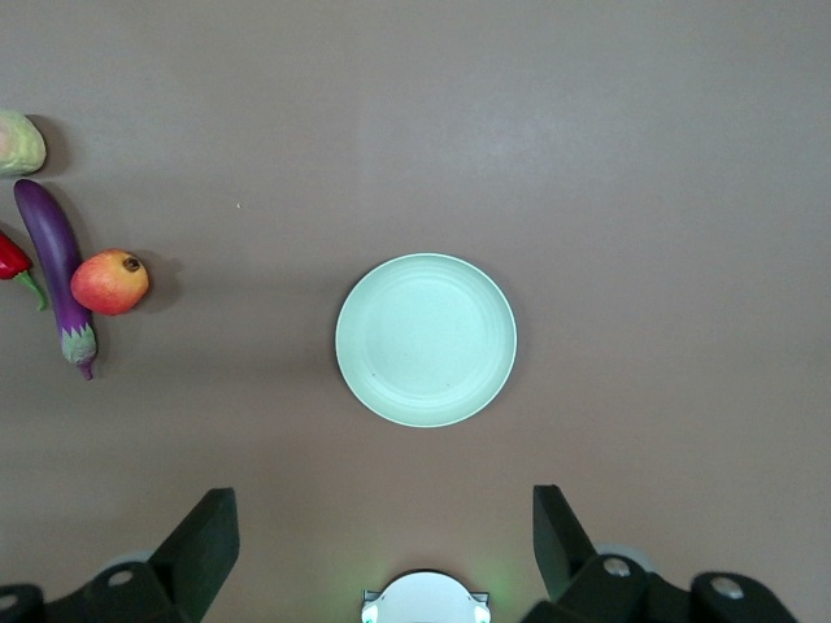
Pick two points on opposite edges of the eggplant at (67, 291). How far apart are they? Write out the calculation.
True size ≈ 23.8 cm
Edge pixels: (34, 182), (92, 370)
Size in pixels = √((92 - 34)² + (370 - 182)²) = 197 px
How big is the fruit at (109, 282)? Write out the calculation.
True size ≈ 7.9 cm
Edge pixels: (85, 307), (135, 257)
Size in pixels = √((135 - 85)² + (307 - 257)²) = 71 px
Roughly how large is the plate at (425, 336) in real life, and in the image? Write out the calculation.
True size ≈ 22.4 cm
Edge pixels: (335, 340), (516, 340)
Size in pixels = 516 - 335 = 181 px
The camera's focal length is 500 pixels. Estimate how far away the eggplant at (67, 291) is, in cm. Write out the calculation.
Depth = focal length · true size / size in pixels = 500 · 23.8 / 197 = 60.4 cm
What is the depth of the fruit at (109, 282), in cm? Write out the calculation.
Depth = focal length · true size / size in pixels = 500 · 7.9 / 71 = 55.6 cm
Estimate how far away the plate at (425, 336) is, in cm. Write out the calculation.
Depth = focal length · true size / size in pixels = 500 · 22.4 / 181 = 61.9 cm
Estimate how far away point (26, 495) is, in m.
0.699
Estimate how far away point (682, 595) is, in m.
0.102
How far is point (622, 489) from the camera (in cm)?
69.5
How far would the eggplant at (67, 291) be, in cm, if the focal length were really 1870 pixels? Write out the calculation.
Depth = focal length · true size / size in pixels = 1870 · 23.8 / 197 = 225.9 cm
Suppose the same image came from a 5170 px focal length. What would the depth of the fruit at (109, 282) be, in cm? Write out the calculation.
Depth = focal length · true size / size in pixels = 5170 · 7.9 / 71 = 575.3 cm
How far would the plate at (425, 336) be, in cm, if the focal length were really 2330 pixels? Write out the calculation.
Depth = focal length · true size / size in pixels = 2330 · 22.4 / 181 = 288.4 cm
